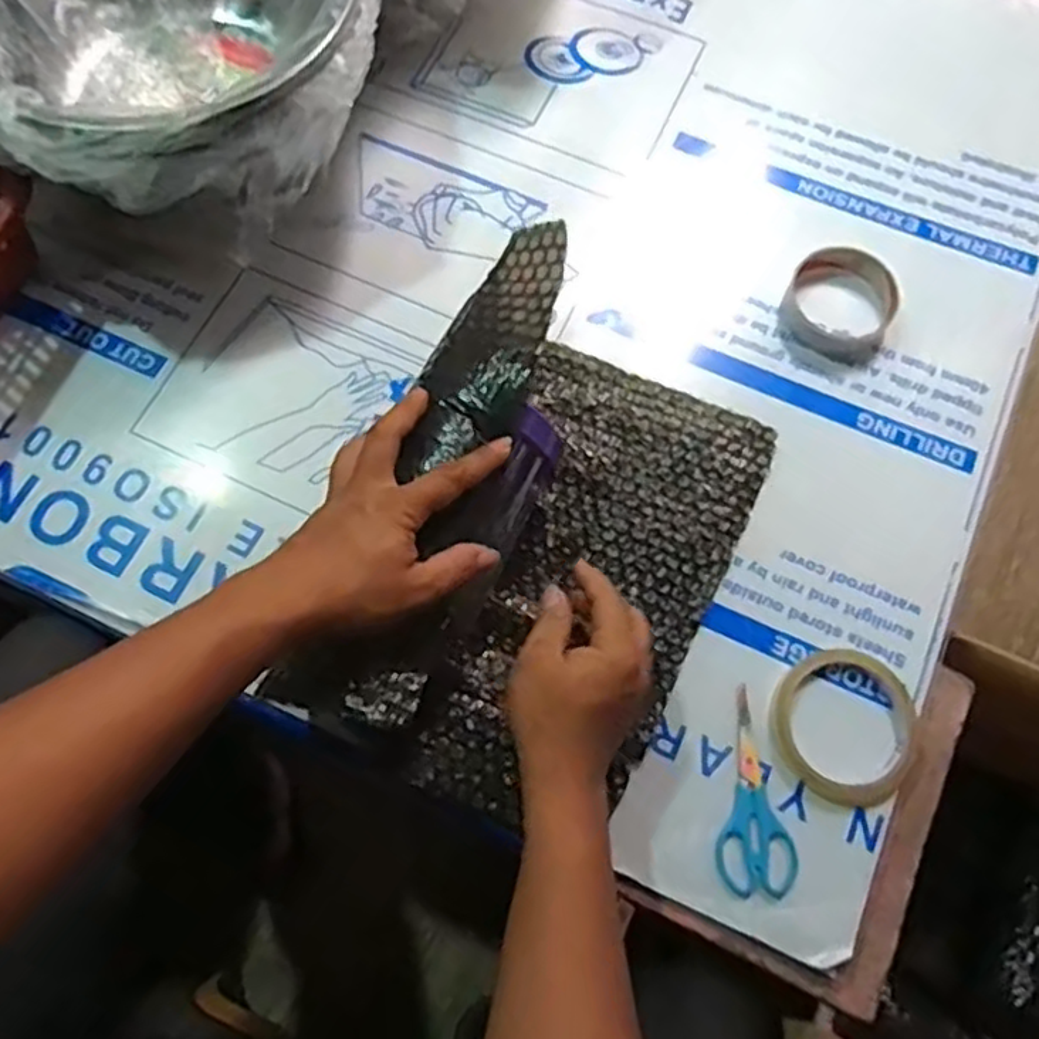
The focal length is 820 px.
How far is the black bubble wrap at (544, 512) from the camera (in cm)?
51.4
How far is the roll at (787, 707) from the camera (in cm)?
52.7
